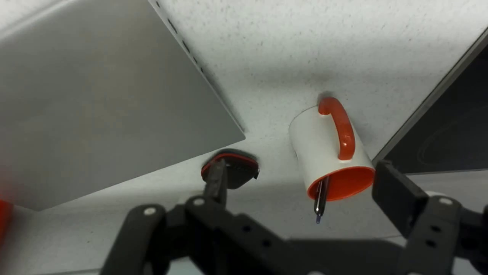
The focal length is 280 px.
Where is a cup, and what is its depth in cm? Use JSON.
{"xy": [317, 141], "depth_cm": 33.0}
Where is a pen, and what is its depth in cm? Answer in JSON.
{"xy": [321, 197], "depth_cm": 34.7}
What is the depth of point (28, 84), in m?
0.251
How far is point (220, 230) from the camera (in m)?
0.092
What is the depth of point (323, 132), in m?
0.333
